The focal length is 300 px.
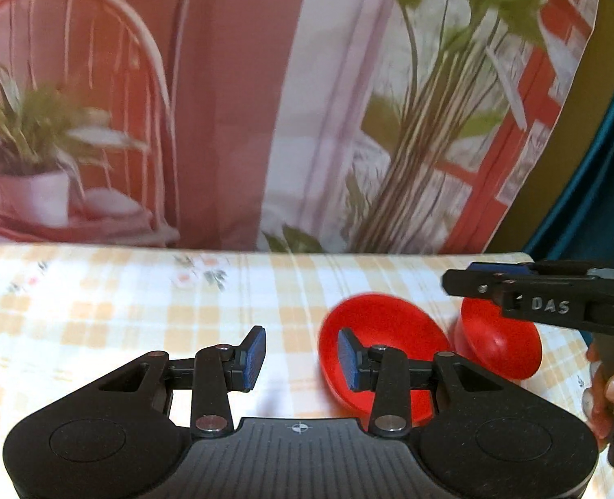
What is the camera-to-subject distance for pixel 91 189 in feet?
0.988

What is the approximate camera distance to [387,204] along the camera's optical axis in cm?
38.6

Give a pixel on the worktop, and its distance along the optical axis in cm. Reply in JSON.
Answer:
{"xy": [143, 303], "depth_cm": 24.6}

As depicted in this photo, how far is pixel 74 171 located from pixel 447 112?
44.0 cm

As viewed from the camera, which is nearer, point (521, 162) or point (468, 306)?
point (468, 306)

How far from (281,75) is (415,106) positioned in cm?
14.6

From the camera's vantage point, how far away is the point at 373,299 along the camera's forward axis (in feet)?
0.788

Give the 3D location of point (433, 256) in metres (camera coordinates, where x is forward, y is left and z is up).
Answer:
(0.402, -0.177, -0.008)

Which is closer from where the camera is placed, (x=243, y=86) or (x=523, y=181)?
(x=243, y=86)

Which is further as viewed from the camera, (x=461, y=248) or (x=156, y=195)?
(x=461, y=248)

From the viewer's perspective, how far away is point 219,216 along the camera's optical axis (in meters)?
0.375

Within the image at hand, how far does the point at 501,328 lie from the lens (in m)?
0.275

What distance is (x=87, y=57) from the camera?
0.617ft

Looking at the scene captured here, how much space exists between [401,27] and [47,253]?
446 mm

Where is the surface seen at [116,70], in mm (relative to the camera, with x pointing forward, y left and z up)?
(210, 181, 174)

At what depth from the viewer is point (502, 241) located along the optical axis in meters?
0.511

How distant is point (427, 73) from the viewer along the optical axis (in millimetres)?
262

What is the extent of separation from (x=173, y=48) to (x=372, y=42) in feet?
0.610
